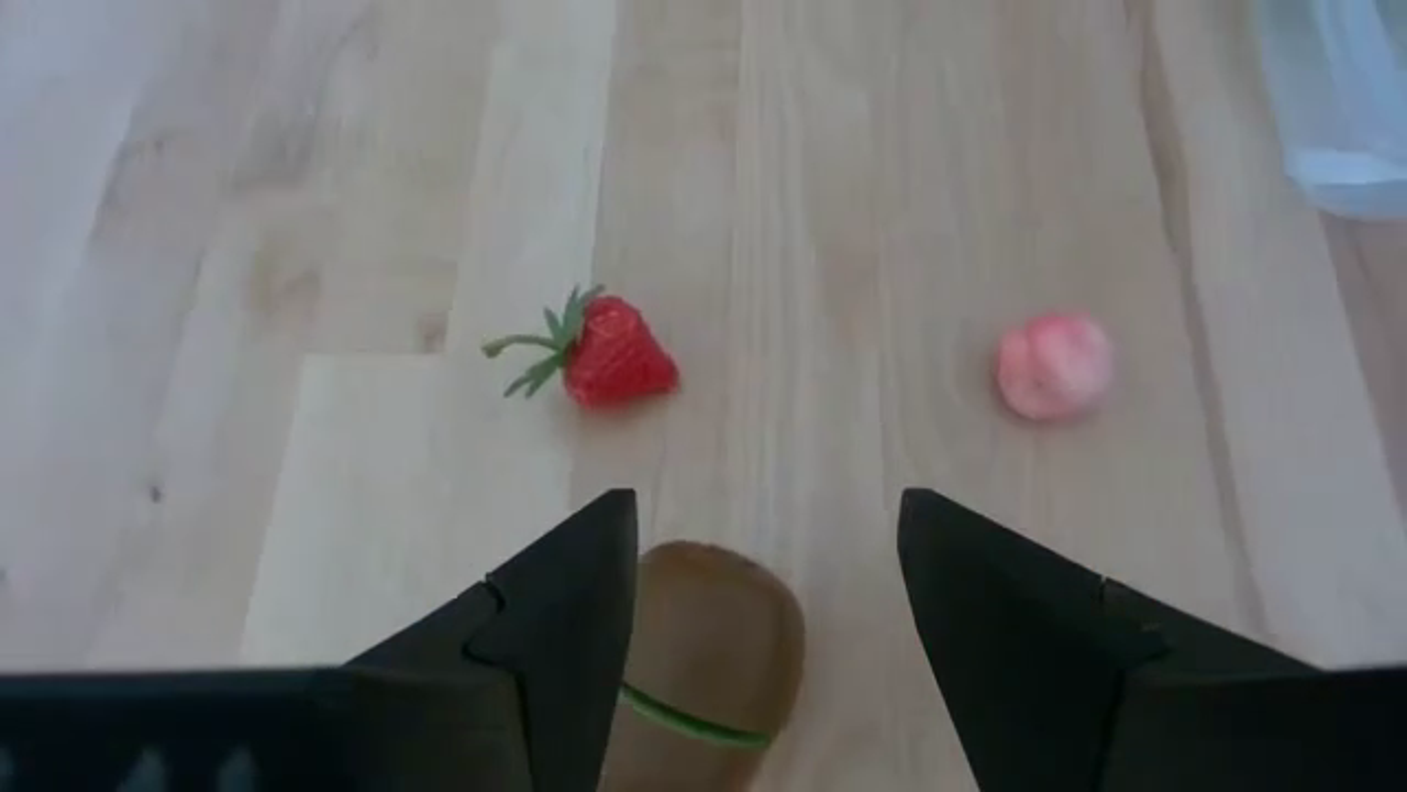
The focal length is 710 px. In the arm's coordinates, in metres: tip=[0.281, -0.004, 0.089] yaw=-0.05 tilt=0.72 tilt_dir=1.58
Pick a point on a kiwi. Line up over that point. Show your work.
Kiwi: at (702, 658)
Spot straight below the gripper: (767, 579)
Error right in the picture ≈ -0.015 m
Error up in the picture ≈ -0.018 m
Picture right, in the arm's axes = (cos(yaw), sin(yaw)) = (cos(-0.05), sin(-0.05)) = (0.999, -0.050)
Picture up, in the arm's axes = (-sin(yaw), cos(yaw)) = (0.050, 0.999)
Move = error right × picture right + error up × picture up = -0.015 × (0.999, -0.050) + (-0.018) × (0.050, 0.999) = (-0.016, -0.017) m
Target = tip + move = (0.281, -0.004) + (-0.016, -0.017) = (0.265, -0.021) m
Distance to move = √((-0.016)² + (-0.017)²) = 0.023 m
Lined up before moving (within 0.02 m)? 0.023 ≥ 0.02, so no
